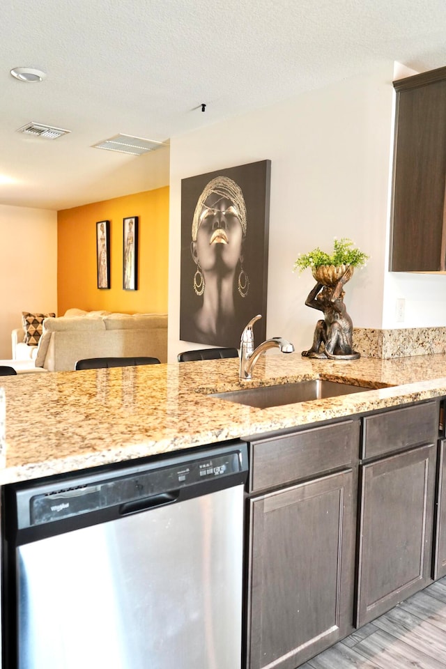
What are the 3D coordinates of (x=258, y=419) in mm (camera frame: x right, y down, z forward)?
(98, 238, 1504)

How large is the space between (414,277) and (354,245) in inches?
15.9

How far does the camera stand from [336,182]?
10.2 ft

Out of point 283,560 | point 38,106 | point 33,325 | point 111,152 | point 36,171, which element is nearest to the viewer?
point 283,560

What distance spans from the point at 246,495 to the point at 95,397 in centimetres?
61

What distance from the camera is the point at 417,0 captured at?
218 centimetres

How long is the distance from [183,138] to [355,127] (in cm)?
160

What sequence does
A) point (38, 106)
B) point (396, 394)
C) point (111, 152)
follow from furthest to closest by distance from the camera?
point (111, 152) → point (38, 106) → point (396, 394)

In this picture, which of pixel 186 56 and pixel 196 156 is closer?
pixel 186 56

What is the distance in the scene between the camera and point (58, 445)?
1220mm

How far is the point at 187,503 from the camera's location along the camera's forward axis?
53.2 inches

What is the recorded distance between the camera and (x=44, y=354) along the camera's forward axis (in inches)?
222

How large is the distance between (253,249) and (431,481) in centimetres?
194

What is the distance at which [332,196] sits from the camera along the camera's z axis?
313 cm

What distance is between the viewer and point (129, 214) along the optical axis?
7.02 meters

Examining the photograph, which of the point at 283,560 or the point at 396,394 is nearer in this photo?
the point at 283,560

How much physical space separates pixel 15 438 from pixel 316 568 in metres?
1.03

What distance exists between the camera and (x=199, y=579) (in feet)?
4.56

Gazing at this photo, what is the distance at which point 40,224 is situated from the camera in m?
8.81

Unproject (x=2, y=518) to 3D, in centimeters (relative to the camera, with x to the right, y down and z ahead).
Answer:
(-46, 38, 112)

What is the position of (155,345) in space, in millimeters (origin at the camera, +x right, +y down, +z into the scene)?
(-764, 129, 6066)

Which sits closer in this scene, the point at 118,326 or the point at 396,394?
the point at 396,394

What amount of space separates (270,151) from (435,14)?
1.34 m
